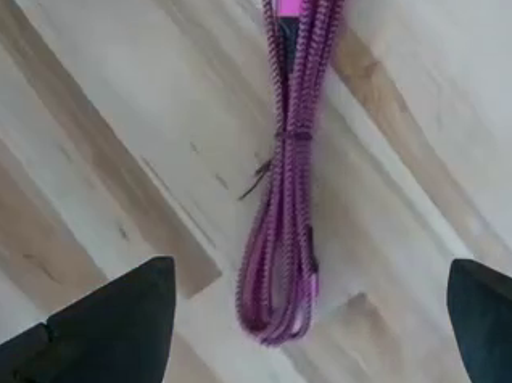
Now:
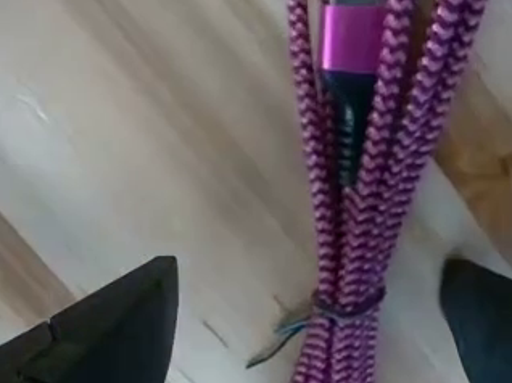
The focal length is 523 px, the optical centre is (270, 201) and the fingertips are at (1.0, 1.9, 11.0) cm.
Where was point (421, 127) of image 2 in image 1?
[322, 44]
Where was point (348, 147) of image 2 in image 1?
[289, 52]
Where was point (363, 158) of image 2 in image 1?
[295, 58]
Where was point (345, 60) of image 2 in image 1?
[288, 14]
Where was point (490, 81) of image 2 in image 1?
[355, 29]
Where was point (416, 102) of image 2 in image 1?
[319, 30]
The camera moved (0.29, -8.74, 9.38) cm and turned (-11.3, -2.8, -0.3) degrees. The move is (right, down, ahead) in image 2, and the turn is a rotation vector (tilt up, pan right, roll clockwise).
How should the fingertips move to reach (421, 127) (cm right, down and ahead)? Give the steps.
In image 1: (322, 44)
Lens distortion: small
Corrected for the turn = (322, 44) rotated by (11.3, 2.8, 0.3) degrees = (355, -78)
Parallax in y = -78 - 127 = -205 px
Pixels from centre = -78 - 201 = -279 px
Depth = (focal length × move down - pixels from centre × move ahead) / parallax = (523 × (-8.74) - (-279) × 9.38) / (-205) = (-4571.02 - (-2617.02)) / (-205) = -1954 / (-205) = 9.5 cm
Right of the camera = (x - centre x) × depth / focal length = (421 - 270) × 9.5 / 523 = 2.7 cm
Down from the camera = (y - centre y) × depth / focal length = (127 - 201) × 9.5 / 523 = -1.3 cm
From the fingertips = (right, down, depth) - fingertips = (2.7, -1.3, 9.5) - (1.0, 1.9, 11.0) = (1.7, -3.2, -1.5) cm
Is that point where the fingertips would close? no
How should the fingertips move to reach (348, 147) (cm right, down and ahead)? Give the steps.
In image 1: (289, 52)
Lens distortion: small
Corrected for the turn = (289, 52) rotated by (11.3, 2.8, 0.3) degrees = (318, -68)
Parallax in y = -68 - 147 = -215 px
Pixels from centre = -68 - 201 = -269 px
Depth = (focal length × move down - pixels from centre × move ahead) / parallax = (523 × (-8.74) - (-269) × 9.38) / (-215) = (-4571.02 - (-2523.22)) / (-215) = -2047.8 / (-215) = 9.5 cm
Right of the camera = (x - centre x) × depth / focal length = (348 - 270) × 9.5 / 523 = 1.4 cm
Down from the camera = (y - centre y) × depth / focal length = (147 - 201) × 9.5 / 523 = -1.0 cm
From the fingertips = (right, down, depth) - fingertips = (1.4, -1.0, 9.5) - (1.0, 1.9, 11.0) = (0.4, -2.9, -1.5) cm
Is that point where the fingertips would close? no
